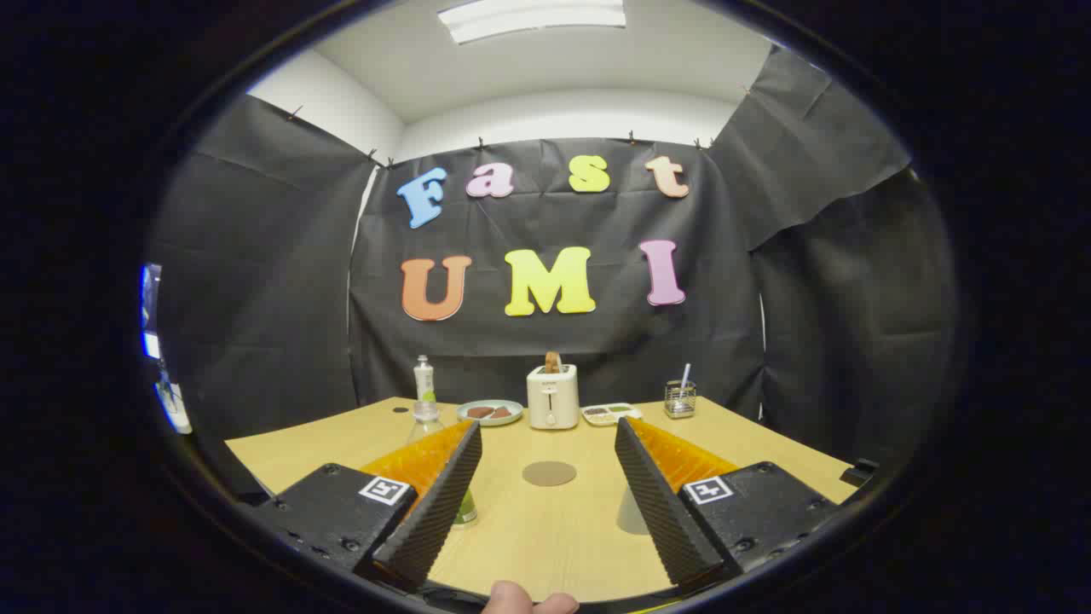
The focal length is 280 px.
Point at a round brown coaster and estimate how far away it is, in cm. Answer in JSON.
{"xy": [550, 473], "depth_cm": 39.8}
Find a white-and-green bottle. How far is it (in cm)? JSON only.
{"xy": [424, 379], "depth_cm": 72.6}
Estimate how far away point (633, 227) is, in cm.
103.5
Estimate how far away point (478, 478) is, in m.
0.367
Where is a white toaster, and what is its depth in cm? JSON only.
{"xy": [552, 396], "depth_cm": 63.4}
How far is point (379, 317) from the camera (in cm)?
97.0
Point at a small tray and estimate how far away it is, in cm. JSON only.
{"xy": [609, 414], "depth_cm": 68.1}
